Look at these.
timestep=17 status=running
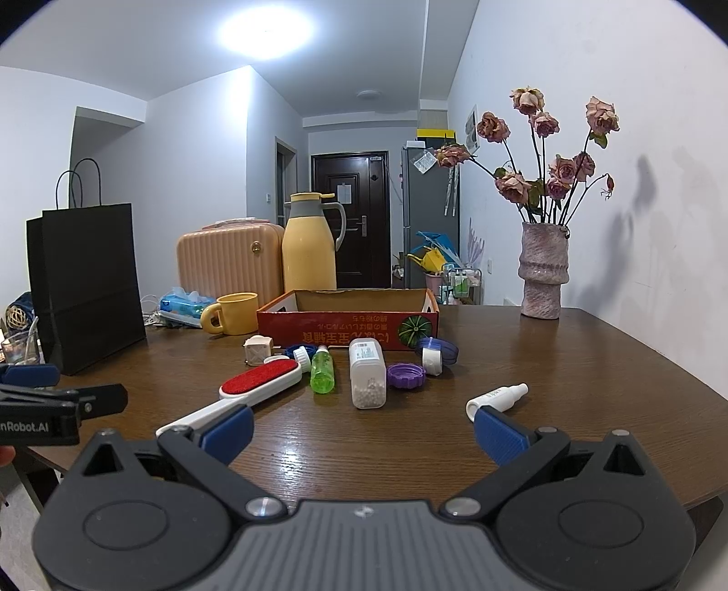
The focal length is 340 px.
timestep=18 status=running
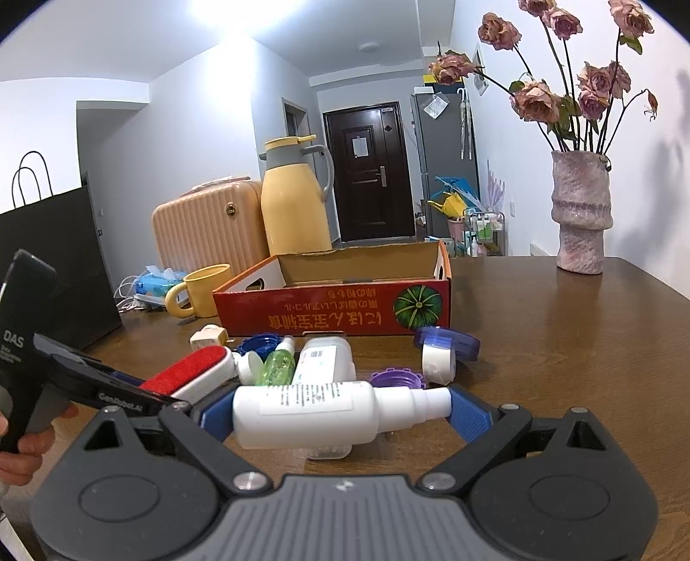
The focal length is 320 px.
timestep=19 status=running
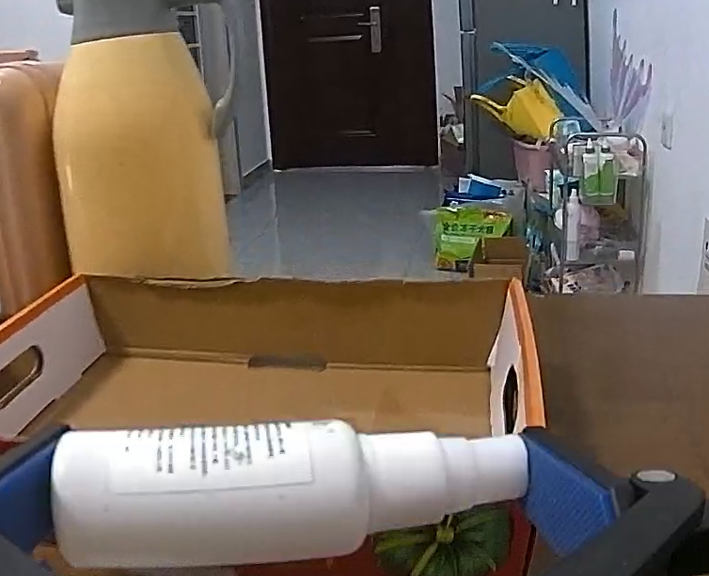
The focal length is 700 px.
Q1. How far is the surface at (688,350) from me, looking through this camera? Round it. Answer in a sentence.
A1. Along the camera's viewing axis, the surface at (688,350) is 51 cm out.

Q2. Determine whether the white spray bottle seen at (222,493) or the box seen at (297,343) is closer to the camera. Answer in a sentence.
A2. Between the white spray bottle seen at (222,493) and the box seen at (297,343), the one closer to the camera is the white spray bottle.

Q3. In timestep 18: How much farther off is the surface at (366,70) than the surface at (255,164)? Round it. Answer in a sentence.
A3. From the camera, the surface at (366,70) is more distant than the surface at (255,164) by 100 cm.

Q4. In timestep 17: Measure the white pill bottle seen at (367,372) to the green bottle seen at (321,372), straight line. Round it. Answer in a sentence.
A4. The segment joining the white pill bottle seen at (367,372) and the green bottle seen at (321,372) has a length of 8 cm.

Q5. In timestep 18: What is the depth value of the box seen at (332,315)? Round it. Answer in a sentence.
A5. The range from the camera to the box seen at (332,315) is 40 cm.

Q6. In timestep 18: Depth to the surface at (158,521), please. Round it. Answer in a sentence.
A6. Judging by eye, the surface at (158,521) is 4 cm from the camera.

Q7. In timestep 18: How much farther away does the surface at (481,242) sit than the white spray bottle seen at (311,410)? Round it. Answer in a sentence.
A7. Subtracting the depth of the white spray bottle seen at (311,410) from that of the surface at (481,242) gives 186 cm.

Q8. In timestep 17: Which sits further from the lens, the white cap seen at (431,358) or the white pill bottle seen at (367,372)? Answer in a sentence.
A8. As for the white pill bottle seen at (367,372) and the white cap seen at (431,358), the farther away is the white cap.

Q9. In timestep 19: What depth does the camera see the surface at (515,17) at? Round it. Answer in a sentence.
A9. The camera is separated from the surface at (515,17) by 279 cm.

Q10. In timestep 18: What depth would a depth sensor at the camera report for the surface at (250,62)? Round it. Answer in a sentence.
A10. The distance between the camera and the surface at (250,62) comes out to 236 cm.

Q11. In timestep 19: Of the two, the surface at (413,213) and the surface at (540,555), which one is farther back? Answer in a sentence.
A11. Comparing how far the surface at (413,213) and the surface at (540,555) are from the camera, the farther is the surface at (413,213).

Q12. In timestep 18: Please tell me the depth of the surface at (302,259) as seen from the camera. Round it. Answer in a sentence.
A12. Along the camera's viewing axis, the surface at (302,259) is 63 cm out.

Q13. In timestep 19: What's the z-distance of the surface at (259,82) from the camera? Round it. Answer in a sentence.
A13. The image puts the surface at (259,82) at a depth of 470 cm.

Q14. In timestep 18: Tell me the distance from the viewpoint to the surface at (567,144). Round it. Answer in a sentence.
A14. The camera is separated from the surface at (567,144) by 45 cm.

